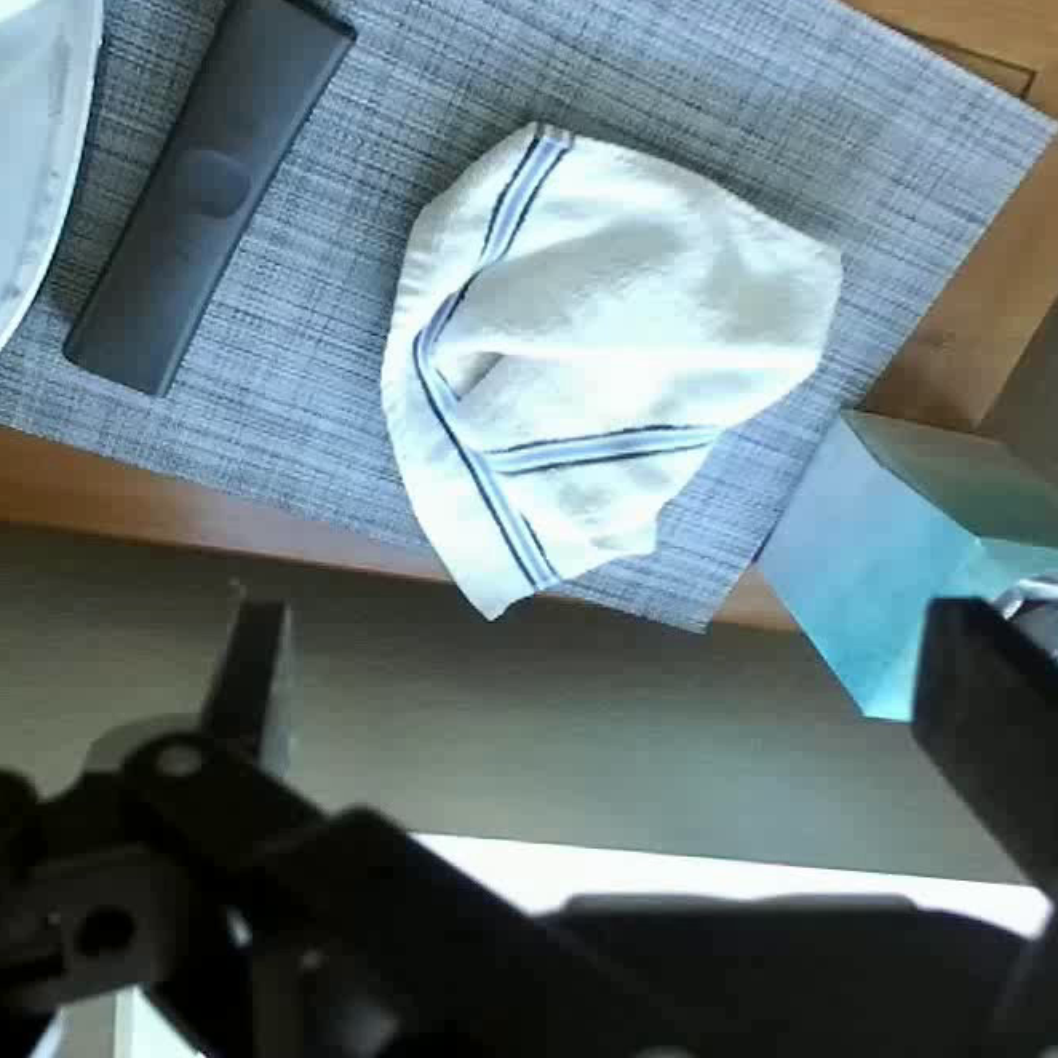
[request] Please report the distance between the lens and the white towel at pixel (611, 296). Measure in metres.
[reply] About 0.556m
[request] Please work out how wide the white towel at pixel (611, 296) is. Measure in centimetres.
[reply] About 21.6cm
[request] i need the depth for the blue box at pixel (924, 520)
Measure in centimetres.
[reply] About 56.8cm
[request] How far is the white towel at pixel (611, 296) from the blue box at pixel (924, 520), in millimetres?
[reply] About 187mm
